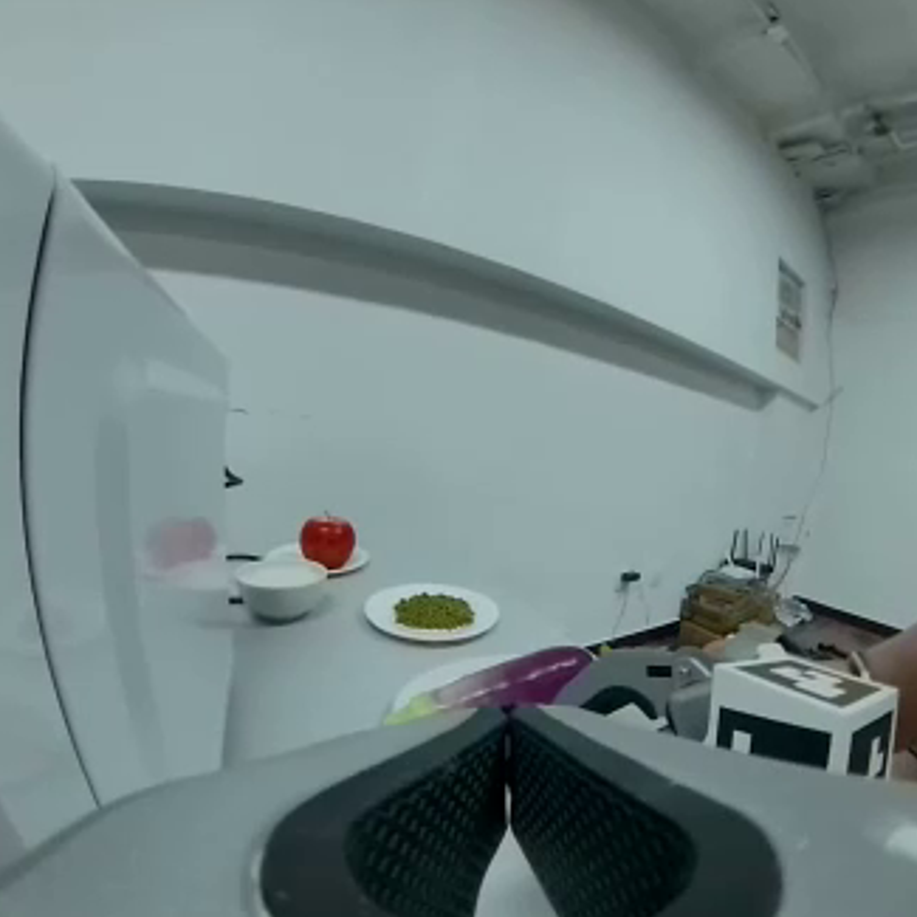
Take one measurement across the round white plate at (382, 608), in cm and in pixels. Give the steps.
True span ≈ 15.1 cm
Edge pixels: (365, 613), (498, 613)
Span in the image = 498 - 365 = 133 px
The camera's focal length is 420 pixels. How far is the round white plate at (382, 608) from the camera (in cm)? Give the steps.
Distance from the camera = focal length · true span / span in the image = 420 · 15.1 / 133 = 47.7 cm
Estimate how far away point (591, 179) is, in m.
1.27
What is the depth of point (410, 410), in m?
1.24
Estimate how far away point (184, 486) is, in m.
0.16
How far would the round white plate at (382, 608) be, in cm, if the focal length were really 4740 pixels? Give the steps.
Distance from the camera = focal length · true span / span in the image = 4740 · 15.1 / 133 = 538.2 cm
